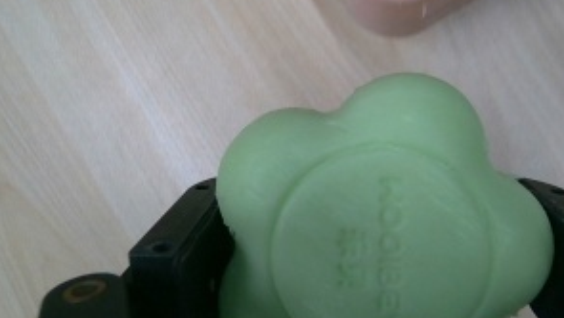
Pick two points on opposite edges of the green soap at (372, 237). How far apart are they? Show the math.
Physical size ≈ 5.7 cm
Edges: (236, 237), (551, 237)
Apparent size = 551 - 236 = 315 px
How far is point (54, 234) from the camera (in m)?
0.17
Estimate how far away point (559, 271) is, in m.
0.08
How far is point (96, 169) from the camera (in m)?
0.17
